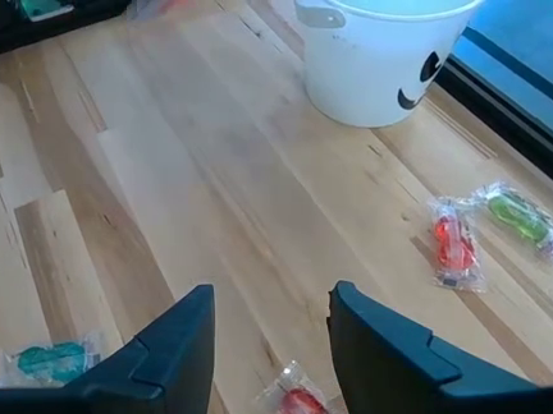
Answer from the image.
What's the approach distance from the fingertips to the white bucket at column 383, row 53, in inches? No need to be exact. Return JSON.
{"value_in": 9}

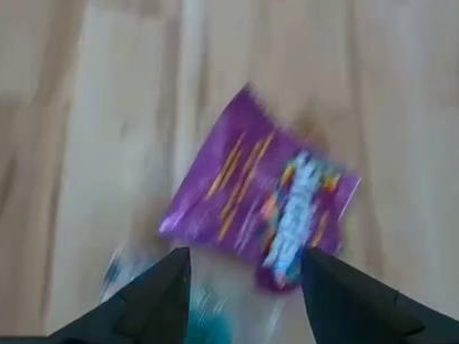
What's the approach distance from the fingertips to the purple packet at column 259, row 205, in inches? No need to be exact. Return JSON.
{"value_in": 2}

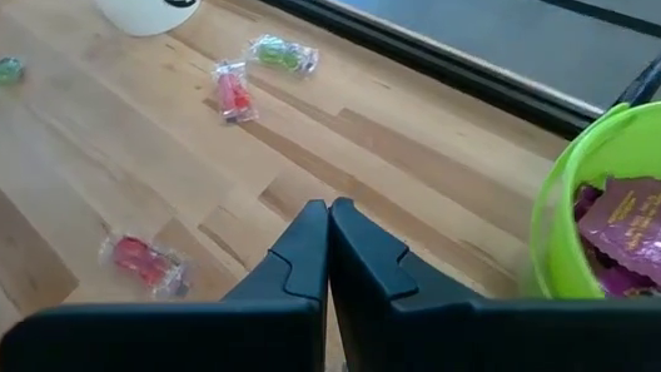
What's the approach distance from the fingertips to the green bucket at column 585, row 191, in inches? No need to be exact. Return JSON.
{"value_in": 4}

